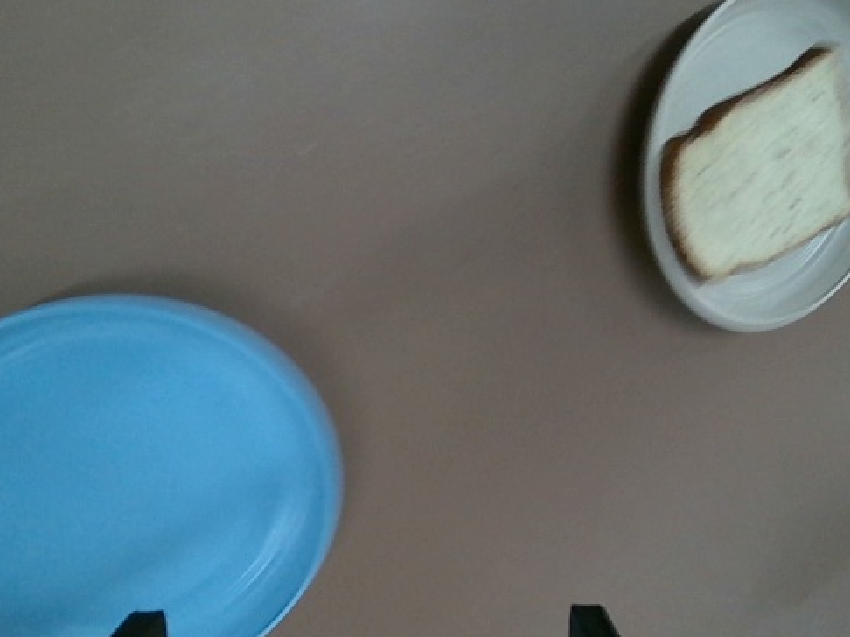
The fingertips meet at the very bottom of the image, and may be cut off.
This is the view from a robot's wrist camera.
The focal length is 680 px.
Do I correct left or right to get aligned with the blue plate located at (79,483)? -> left
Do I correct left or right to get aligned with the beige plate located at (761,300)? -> right
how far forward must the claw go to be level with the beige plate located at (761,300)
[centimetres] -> 26.6 centimetres
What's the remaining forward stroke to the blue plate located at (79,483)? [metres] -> 0.148 metres
